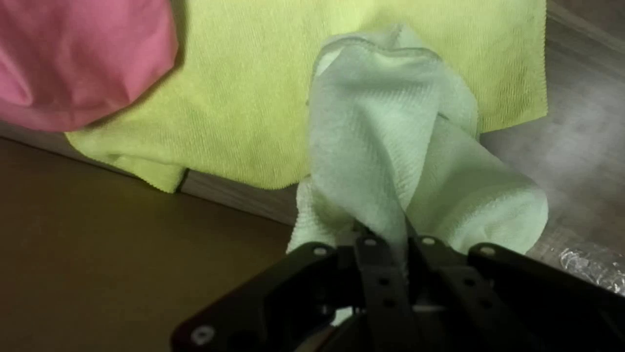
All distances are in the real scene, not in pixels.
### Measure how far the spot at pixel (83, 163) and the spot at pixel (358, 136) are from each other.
25.3cm

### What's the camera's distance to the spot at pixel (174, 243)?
24.7cm

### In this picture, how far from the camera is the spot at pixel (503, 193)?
15.9cm

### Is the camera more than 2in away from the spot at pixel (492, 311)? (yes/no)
yes

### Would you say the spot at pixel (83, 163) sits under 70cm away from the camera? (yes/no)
yes

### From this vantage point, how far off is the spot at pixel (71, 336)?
16.1cm

